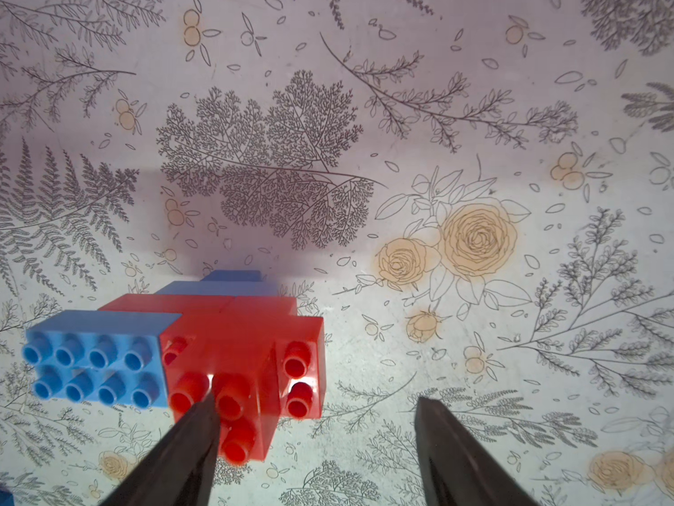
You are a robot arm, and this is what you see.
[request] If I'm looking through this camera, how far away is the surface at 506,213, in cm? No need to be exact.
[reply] Around 17 centimetres.
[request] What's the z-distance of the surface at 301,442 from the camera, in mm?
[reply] That's 213 millimetres.
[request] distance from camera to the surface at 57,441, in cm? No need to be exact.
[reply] 24 centimetres, roughly.
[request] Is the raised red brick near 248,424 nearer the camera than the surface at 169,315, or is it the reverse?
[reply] The raised red brick near 248,424, I think.
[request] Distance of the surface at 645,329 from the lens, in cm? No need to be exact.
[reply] The camera is 17 centimetres from the surface at 645,329.
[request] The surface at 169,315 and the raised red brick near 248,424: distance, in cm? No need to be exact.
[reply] About 6 centimetres apart.
